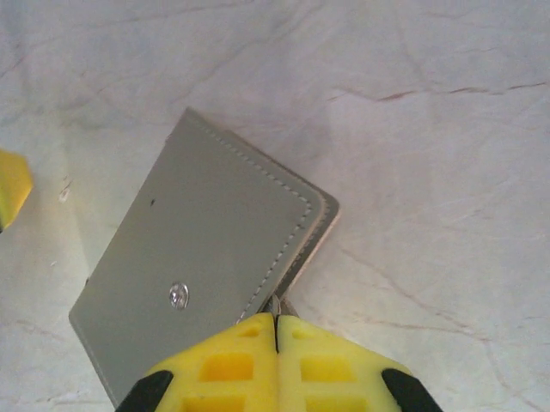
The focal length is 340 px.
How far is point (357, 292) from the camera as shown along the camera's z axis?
12.4 centimetres

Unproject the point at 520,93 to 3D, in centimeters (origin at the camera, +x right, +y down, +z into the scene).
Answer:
(8.3, -3.8, 11.1)

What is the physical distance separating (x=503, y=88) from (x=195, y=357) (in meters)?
0.125

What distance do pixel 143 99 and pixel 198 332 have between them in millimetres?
110

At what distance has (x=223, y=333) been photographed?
0.259 ft

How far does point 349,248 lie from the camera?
12.6 cm

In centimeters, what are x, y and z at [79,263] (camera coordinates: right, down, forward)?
(-9.4, 2.7, 16.4)

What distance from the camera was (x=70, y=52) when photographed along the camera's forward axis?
171 mm

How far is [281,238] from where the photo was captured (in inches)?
3.55

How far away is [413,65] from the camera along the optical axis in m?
0.121

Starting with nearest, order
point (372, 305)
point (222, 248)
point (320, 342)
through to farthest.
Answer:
point (320, 342) → point (222, 248) → point (372, 305)

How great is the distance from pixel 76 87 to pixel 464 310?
0.197 m

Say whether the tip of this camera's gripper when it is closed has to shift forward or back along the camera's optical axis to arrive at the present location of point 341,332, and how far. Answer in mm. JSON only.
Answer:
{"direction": "forward", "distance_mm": 33}

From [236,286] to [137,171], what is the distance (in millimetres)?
88

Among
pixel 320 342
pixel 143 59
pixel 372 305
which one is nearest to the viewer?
pixel 320 342

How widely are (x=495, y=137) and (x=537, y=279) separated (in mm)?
48

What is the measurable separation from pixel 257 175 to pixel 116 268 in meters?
0.069

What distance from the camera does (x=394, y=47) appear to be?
12.4 centimetres

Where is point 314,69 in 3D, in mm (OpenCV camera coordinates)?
(17, -54, 132)

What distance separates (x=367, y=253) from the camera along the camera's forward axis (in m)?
0.124

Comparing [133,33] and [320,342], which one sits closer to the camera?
[320,342]

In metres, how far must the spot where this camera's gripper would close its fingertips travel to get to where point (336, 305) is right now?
0.041

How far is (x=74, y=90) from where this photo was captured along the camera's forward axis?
0.554ft

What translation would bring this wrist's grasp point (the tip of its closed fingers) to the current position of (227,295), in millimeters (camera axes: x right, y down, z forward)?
(-14, -10, 4)

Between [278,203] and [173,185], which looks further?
[173,185]

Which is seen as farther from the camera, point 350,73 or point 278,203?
point 350,73

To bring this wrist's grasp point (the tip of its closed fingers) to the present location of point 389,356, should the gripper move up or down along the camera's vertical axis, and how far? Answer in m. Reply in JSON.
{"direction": "down", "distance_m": 0.019}
